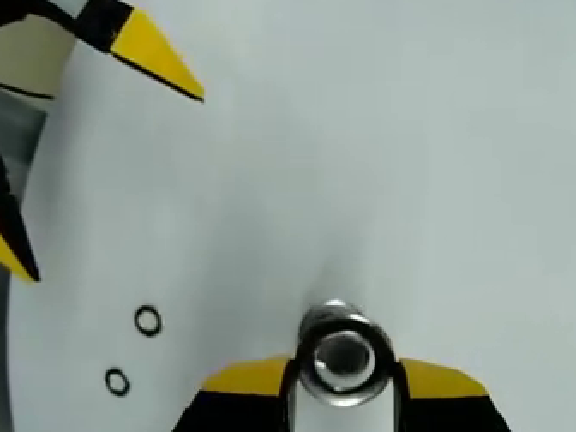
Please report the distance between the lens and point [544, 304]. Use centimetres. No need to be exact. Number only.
19
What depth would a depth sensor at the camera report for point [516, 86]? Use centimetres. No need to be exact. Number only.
21
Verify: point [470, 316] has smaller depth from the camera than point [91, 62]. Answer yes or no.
Yes
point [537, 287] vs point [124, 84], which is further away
point [124, 84]
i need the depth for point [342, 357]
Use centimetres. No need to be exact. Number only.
13
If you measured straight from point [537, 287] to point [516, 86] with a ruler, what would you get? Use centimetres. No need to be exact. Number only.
14
